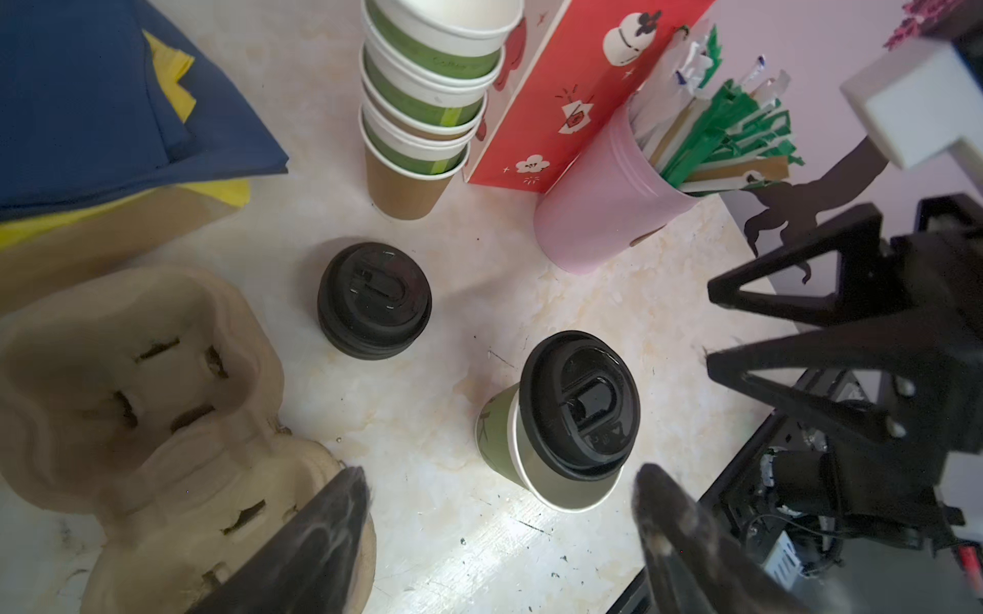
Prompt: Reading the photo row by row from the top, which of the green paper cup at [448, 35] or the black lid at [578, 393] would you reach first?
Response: the green paper cup

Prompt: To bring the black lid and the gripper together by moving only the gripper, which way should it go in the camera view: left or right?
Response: right

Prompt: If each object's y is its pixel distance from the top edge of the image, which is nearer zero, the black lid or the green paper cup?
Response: the green paper cup

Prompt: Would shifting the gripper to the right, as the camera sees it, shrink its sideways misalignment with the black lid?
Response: yes

